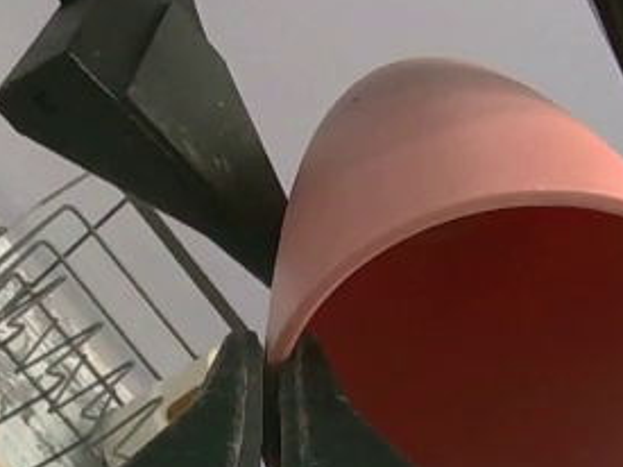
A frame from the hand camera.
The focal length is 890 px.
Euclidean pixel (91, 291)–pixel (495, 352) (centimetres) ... 50.3
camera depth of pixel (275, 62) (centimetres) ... 58.9
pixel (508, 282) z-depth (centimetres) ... 19.4
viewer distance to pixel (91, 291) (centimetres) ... 64.8
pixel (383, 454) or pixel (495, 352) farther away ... pixel (495, 352)
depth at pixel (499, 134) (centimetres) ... 13.9
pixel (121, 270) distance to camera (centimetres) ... 64.7
